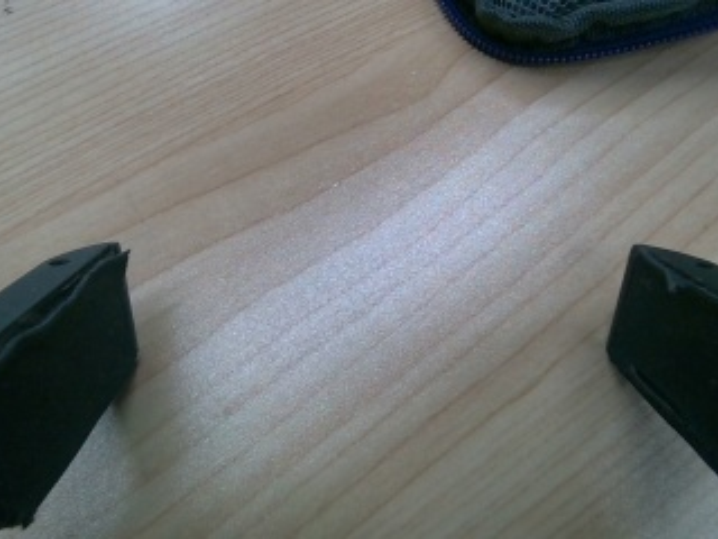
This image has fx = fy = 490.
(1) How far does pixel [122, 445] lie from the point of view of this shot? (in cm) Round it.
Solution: Roughly 9 centimetres.
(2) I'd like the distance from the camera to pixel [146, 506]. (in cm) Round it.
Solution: Approximately 9 centimetres.
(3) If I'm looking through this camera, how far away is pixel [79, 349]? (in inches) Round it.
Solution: I'd say 3 inches.
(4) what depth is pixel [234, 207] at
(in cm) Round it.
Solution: That's 11 centimetres.
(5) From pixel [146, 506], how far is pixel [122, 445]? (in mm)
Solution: About 12 millimetres, straight-line.
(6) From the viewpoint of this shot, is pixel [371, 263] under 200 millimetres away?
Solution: yes
